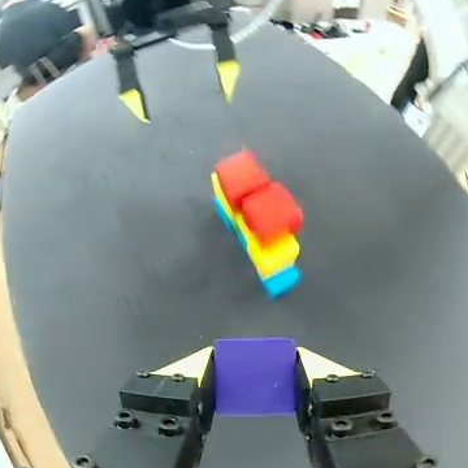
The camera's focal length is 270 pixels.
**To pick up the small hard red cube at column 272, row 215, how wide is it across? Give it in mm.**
Approx. 38 millimeters

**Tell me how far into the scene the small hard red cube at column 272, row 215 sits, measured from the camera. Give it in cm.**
Approx. 18.4 centimeters

